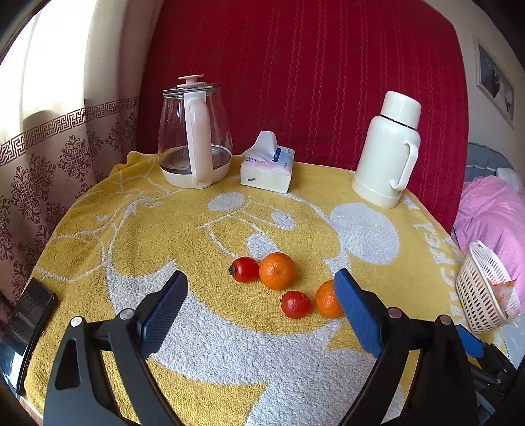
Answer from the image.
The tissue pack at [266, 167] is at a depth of 35 cm.
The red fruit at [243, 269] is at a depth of 20 cm.
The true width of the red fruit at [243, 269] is 3 cm.
